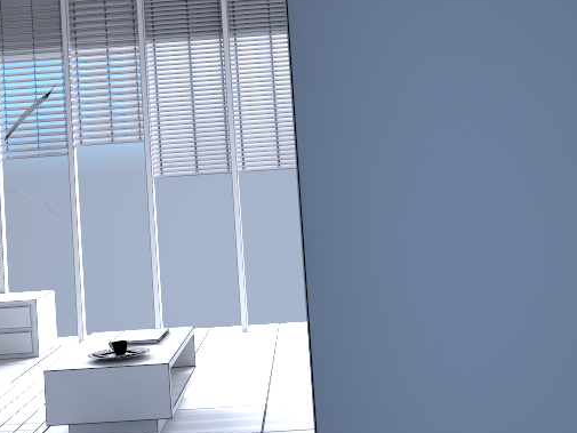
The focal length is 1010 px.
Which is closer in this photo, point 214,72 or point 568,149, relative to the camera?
point 568,149

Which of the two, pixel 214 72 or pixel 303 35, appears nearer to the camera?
pixel 303 35

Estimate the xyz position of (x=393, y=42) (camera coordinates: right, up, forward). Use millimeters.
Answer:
(246, 405, 2327)

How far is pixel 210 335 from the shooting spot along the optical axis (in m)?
8.57

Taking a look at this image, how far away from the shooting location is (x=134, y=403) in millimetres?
5298

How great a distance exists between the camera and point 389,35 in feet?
7.64

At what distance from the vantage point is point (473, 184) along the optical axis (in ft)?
7.68

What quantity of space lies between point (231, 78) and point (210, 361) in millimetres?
2479

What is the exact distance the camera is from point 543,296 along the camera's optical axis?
92.6 inches

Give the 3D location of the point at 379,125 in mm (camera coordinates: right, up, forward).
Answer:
(213, 213, 2338)

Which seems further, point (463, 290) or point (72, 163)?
point (72, 163)

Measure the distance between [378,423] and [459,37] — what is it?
0.91 meters

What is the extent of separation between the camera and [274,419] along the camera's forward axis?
18.3ft

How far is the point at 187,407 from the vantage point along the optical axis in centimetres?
602

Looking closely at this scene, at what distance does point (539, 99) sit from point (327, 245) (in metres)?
0.60

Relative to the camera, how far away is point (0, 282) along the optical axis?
861 cm

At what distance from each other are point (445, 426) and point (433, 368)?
13 cm

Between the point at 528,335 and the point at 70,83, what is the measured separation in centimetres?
677

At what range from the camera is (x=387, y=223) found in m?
2.35

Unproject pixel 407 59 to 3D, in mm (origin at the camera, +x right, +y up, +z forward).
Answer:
(278, 365, 2330)

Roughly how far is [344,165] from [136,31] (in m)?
6.60
